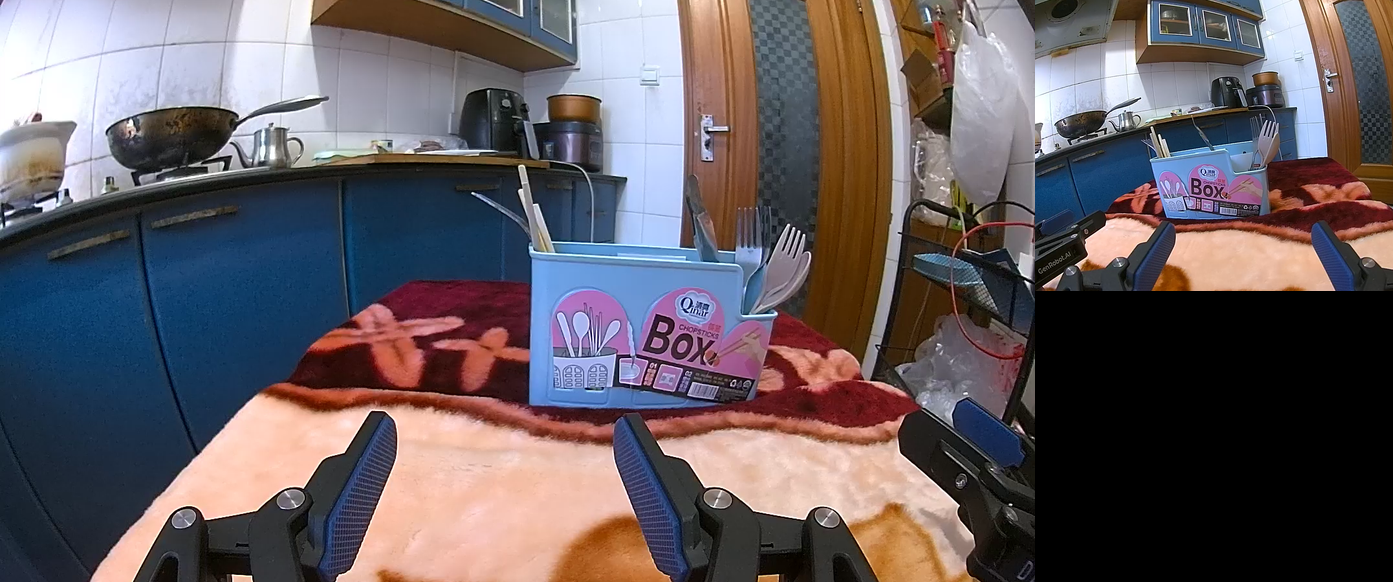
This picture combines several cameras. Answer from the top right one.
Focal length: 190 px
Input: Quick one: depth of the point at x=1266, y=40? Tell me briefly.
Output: Close to 1.616 metres.
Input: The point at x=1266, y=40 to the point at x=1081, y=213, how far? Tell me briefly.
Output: I get 1.926 metres.
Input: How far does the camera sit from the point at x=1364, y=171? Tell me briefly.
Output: Roughly 1.074 metres from the viewpoint.
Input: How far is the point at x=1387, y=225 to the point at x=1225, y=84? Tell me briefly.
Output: Around 1.343 metres, point to point.
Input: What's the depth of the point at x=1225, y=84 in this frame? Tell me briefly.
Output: Roughly 1.365 metres from the viewpoint.
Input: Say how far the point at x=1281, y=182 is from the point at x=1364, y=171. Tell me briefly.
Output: They're about 1.176 metres apart.
